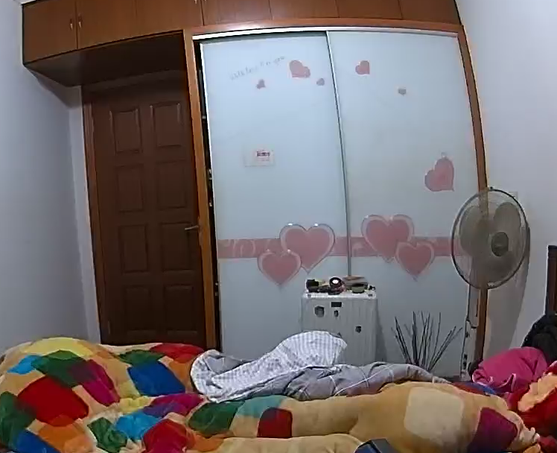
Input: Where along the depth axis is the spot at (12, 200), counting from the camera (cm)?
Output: The spot at (12, 200) sits about 223.0 cm away.
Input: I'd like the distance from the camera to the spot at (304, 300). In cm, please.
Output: About 214.9 cm.
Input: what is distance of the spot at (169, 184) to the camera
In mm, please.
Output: Looks like 3049 mm.
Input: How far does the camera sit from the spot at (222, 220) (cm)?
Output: The camera is 245.4 cm from the spot at (222, 220).
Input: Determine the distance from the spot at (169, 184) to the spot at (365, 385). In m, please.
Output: About 2.326 m.
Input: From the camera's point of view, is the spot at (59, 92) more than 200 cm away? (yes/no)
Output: Yes
